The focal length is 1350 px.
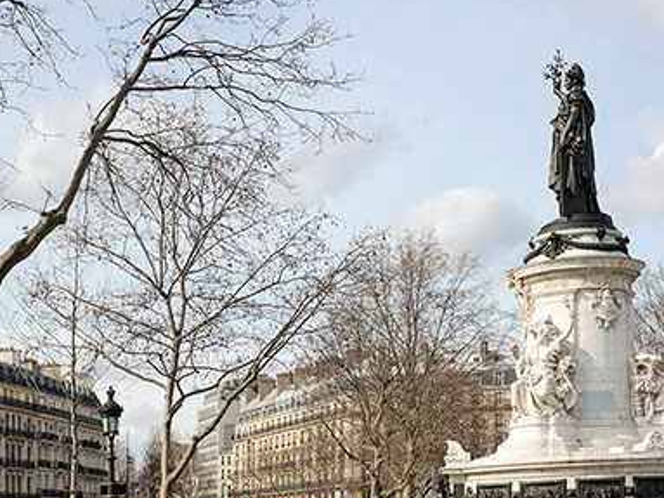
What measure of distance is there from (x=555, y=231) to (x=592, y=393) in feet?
15.4

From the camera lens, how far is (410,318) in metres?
52.2

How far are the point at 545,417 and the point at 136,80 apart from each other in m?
20.0

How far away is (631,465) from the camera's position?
35066 millimetres

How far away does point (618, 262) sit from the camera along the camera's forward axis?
3761cm

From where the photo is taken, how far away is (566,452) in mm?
35780

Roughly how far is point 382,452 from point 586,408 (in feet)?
50.8

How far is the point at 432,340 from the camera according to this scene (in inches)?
2093

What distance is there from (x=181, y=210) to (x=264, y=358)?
156 inches

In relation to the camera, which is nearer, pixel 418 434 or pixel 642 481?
pixel 642 481

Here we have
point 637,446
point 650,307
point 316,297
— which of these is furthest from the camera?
point 650,307

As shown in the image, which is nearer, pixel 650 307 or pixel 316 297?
pixel 316 297

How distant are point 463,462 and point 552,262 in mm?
6279

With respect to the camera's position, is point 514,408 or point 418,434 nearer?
point 514,408

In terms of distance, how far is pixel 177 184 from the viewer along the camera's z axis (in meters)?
22.2

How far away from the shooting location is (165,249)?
30459 millimetres

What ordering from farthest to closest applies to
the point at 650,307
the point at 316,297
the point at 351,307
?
the point at 650,307, the point at 351,307, the point at 316,297

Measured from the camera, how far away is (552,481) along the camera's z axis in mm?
35276

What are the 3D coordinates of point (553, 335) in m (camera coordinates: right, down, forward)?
(6.11, 2.40, 37.43)

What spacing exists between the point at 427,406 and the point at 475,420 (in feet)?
35.7

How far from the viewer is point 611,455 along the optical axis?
35.3 meters

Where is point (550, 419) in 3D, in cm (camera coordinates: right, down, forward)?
(594, 463, 3681)

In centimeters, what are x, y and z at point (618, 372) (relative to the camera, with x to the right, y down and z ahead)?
(784, 339, 3730)
